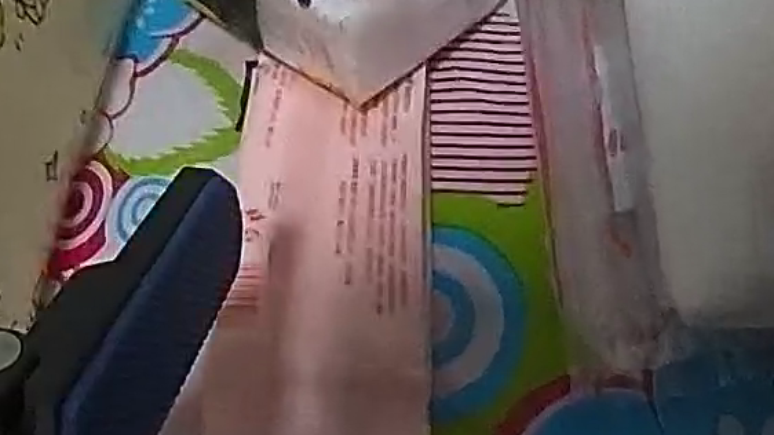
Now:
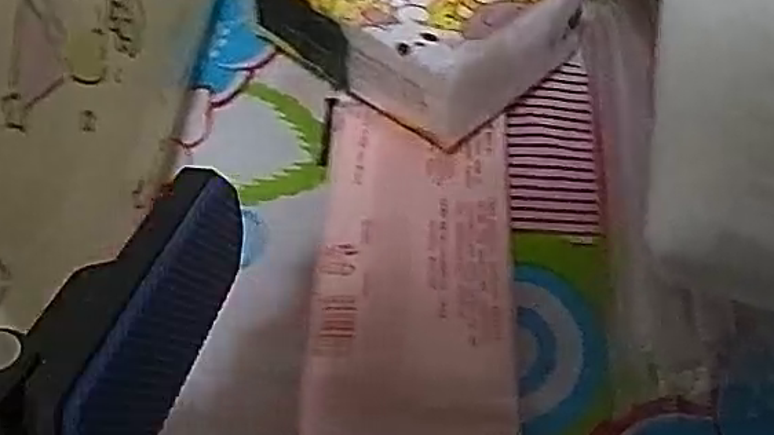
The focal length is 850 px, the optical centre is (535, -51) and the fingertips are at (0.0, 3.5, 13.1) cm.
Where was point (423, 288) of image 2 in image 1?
[329, 253]
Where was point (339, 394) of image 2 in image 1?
[245, 368]
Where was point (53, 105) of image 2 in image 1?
out of view
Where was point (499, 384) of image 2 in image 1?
[409, 356]
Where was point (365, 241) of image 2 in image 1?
[272, 205]
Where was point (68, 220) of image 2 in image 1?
out of view
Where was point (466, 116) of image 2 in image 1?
[378, 70]
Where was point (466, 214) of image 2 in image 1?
[377, 173]
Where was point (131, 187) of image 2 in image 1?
[44, 159]
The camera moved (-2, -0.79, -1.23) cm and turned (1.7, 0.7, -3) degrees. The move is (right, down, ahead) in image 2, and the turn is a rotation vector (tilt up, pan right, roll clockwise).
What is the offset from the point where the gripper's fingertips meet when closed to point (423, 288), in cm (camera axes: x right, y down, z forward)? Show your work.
Match in image 1: (329, 253)
Lens distortion: large, but it has little effect on this depth
With the camera's turn undone = (329, 253) rotated by (-1.7, -0.7, 3) degrees = (299, 271)
Parallax in x = 299 − 423 = -124 px
Pixels from centre = 299 − 535 = -236 px
Depth = (focal length × move right − pixels from centre × move ahead) ÷ parallax = (850 × (-2) − (-236) × (-1.23)) ÷ (-124) = (-1700 − 290.28) ÷ (-124) = -1990.28 ÷ (-124) = 16.1 cm
Right of the camera ≈ -2.3 cm
Down from the camera ≈ 6.8 cm
From the fingertips = (right, down, depth) − fingertips = (-2.3, 6.8, 16.1) − (0.0, 3.5, 13.1) = (-2.3, 3.3, 3.0) cm
Would closing now pinch that exact spot? no
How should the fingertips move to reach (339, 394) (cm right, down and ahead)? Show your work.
Match in image 1: (245, 368)
Lens distortion: too large to triangulate
Depth by eye ≈ 13.6 cm
Right of the camera ≈ -3.6 cm
Down from the camera ≈ 8.1 cm
From the fingertips = (right, down, depth) − fingertips = (-3.6, 8.1, 13.6) − (0.0, 3.5, 13.1) = (-3.6, 4.6, 0.5) cm
Would closing now pinch that exact spot? no
